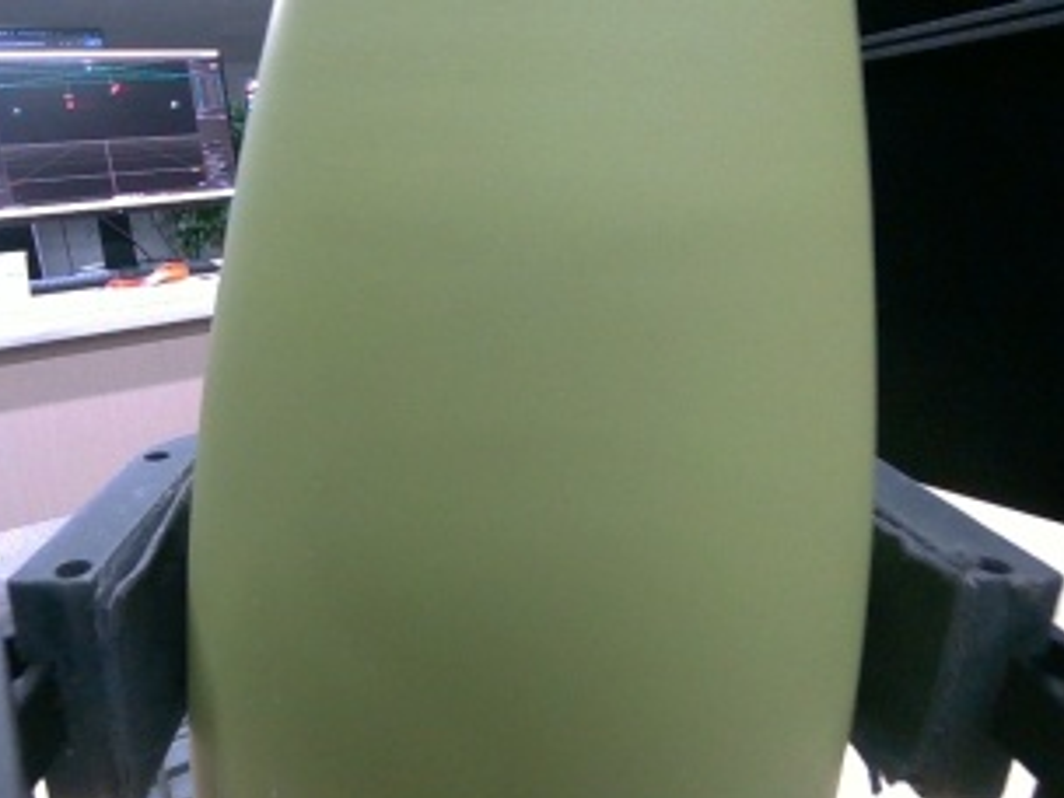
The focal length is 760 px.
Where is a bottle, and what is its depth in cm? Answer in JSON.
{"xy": [533, 435], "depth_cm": 5.7}
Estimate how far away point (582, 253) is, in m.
0.056
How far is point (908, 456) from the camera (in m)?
1.293
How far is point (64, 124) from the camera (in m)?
1.683
